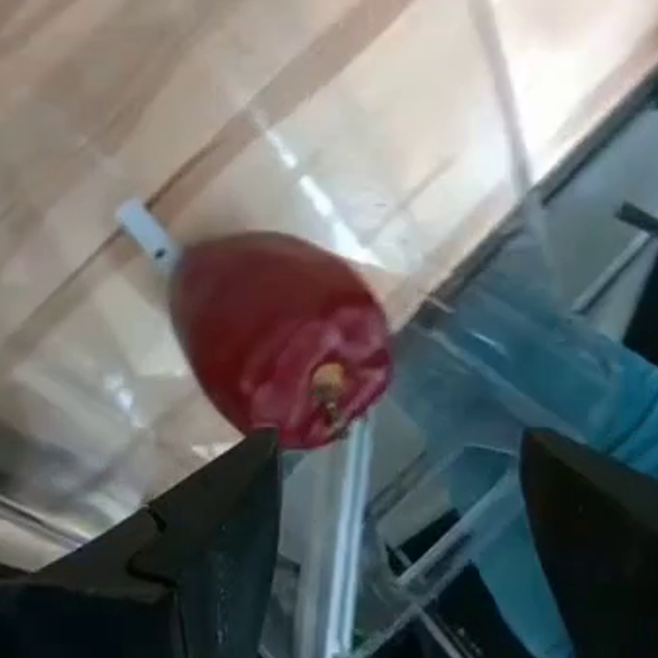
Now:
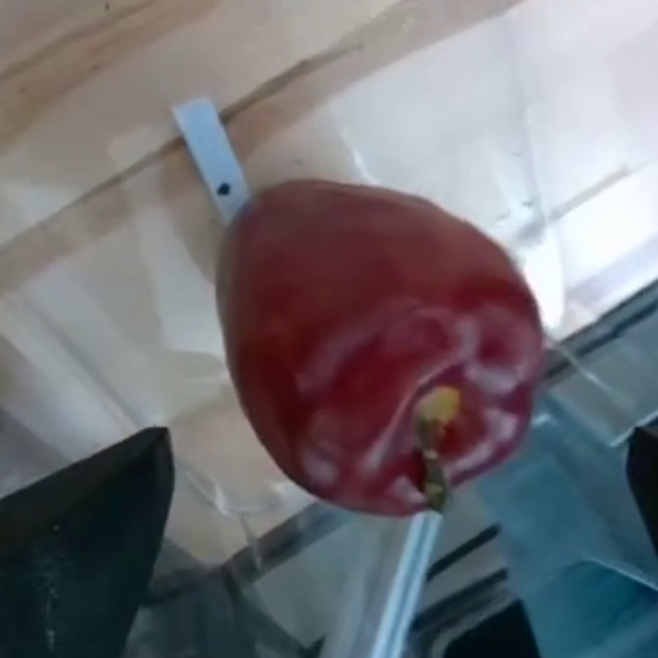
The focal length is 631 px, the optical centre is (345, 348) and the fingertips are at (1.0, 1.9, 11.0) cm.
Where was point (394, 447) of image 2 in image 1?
[306, 406]
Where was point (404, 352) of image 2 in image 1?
[298, 352]
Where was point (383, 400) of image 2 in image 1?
[292, 382]
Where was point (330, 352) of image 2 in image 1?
[256, 362]
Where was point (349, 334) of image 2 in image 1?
[264, 349]
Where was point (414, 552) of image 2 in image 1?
[355, 463]
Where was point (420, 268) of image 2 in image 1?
[297, 299]
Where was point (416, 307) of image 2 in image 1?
[300, 324]
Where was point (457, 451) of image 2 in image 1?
[347, 399]
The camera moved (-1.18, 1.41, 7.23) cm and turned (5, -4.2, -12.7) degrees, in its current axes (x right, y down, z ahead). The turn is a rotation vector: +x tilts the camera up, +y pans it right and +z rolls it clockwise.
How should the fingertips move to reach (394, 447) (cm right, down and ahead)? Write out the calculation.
Match in image 1: (306, 406)
Lens distortion: small
With the camera's turn undone = (306, 406) rotated by (-5, 4.2, 12.7) degrees = (334, 456)
Disparity in x = 334 - 394 = -60 px
Pixels from centre = 334 - 345 = -11 px
Depth = (focal length * move right - pixels from centre * move ahead) / disparity = (631 * (-1.18) - (-11) * 7.23) / (-60) = (-744.58 - (-79.53)) / (-60) = -665.05 / (-60) = 11.1 cm
Right of the camera = (x - centre x) * depth / focal length = (394 - 345) * 11.1 / 631 = 0.9 cm
Down from the camera = (y - centre y) * depth / focal length = (447 - 348) * 11.1 / 631 = 1.7 cm
Offset = (right, down, depth) - fingertips = (0.9, 1.7, 11.1) - (1.0, 1.9, 11.0) = (-0.1, -0.2, 0.1) cm
Between the fingers? yes
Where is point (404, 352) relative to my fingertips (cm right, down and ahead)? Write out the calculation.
Match in image 1: (298, 352)
Lens distortion: small
With the camera's turn undone = (298, 352) rotated by (-5, 4.2, 12.7) degrees = (338, 401)
Disparity in x = 338 - 404 = -66 px
Pixels from centre = 338 - 345 = -7 px
Depth = (focal length * move right - pixels from centre * move ahead) / disparity = (631 * (-1.18) - (-7) * 7.23) / (-66) = (-744.58 - (-50.61)) / (-66) = -693.97 / (-66) = 10.5 cm
Right of the camera = (x - centre x) * depth / focal length = (404 - 345) * 10.5 / 631 = 1.0 cm
Down from the camera = (y - centre y) * depth / focal length = (352 - 348) * 10.5 / 631 = 0.1 cm
Offset = (right, down, depth) - fingertips = (1.0, 0.1, 10.5) - (1.0, 1.9, 11.0) = (0.0, -1.8, -0.5) cm
Between the fingers? no
